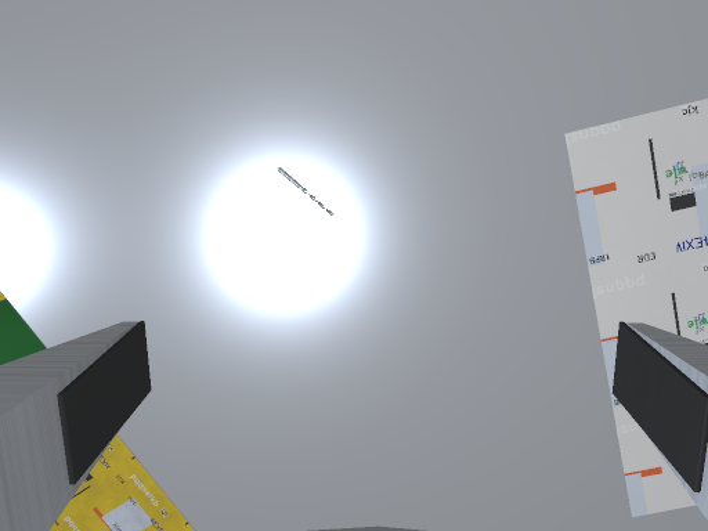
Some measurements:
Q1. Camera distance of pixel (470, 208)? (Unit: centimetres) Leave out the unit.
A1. 42.7

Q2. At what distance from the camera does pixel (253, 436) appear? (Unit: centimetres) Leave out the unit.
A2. 47.0

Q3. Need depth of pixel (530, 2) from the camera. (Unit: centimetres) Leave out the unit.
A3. 39.8

